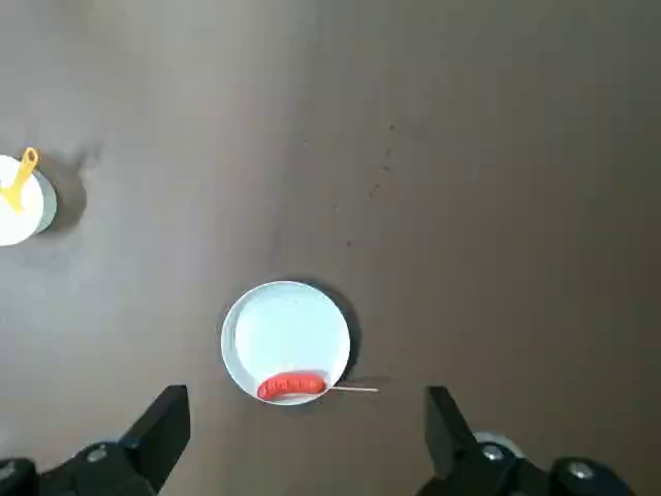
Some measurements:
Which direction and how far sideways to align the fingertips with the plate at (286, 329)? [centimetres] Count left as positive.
5.9
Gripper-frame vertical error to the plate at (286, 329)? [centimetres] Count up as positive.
-11.0
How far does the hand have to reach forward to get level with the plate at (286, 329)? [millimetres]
416
